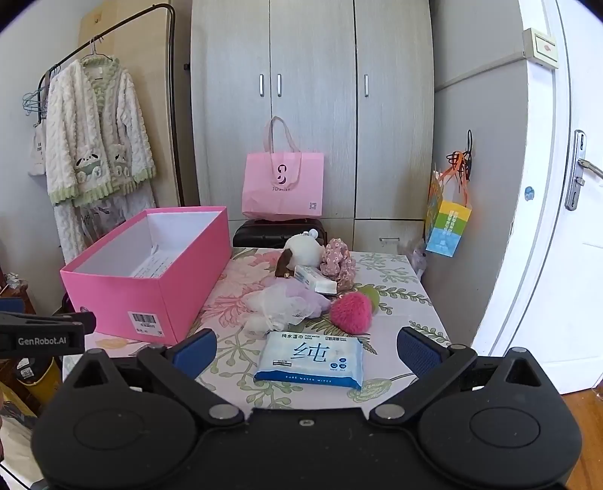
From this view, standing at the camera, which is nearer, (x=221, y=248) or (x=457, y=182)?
(x=221, y=248)

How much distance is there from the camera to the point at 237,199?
3.947 feet

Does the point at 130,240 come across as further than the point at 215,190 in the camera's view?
No

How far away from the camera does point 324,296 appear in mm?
457

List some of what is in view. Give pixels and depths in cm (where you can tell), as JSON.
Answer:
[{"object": "blue-and-white wipes pack", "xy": [309, 360], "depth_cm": 31.0}, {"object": "open pink box", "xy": [151, 298], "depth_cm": 30.6}, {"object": "shoe box", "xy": [151, 279], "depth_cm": 29.4}, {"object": "worktop", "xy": [396, 302], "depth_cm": 44.6}, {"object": "magenta fuzzy heart", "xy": [351, 312], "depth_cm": 36.2}, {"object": "pale lilac mesh puff", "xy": [286, 305]}]

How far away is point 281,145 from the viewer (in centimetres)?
109.0

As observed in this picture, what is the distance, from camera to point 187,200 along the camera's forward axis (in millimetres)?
1396

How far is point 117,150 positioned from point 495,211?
4.711 ft

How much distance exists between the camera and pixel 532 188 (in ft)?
1.655

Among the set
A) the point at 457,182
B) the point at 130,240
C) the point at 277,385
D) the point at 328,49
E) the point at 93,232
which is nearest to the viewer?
the point at 277,385

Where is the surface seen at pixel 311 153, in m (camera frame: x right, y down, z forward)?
(0.022, -0.445, 1.043)

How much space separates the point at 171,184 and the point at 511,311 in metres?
1.532

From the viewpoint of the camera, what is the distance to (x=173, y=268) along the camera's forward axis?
0.327 meters

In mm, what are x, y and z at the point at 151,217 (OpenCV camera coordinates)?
(-344, -111, 552)

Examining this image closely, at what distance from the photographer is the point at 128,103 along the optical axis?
92.1 centimetres

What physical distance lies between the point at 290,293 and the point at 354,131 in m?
0.910

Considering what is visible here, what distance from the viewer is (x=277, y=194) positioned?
3.472 feet

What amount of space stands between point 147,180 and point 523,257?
1.570 m
